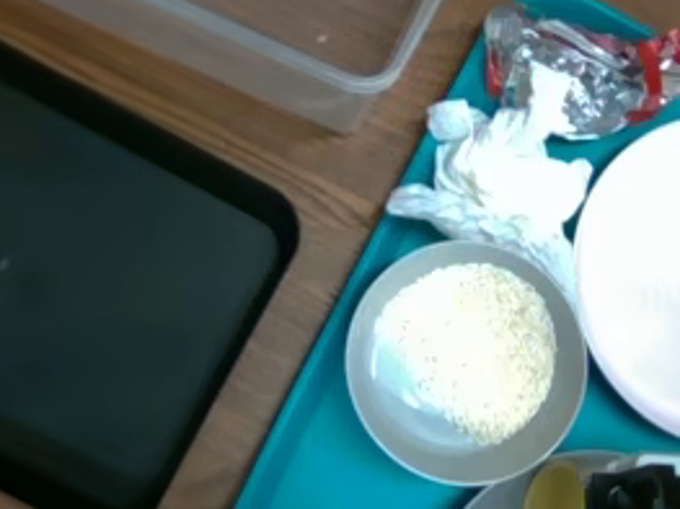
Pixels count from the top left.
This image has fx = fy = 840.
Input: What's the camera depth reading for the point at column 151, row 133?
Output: 44.3 cm
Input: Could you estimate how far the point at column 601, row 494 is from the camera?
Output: 33.7 cm
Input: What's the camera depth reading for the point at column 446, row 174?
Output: 45.3 cm
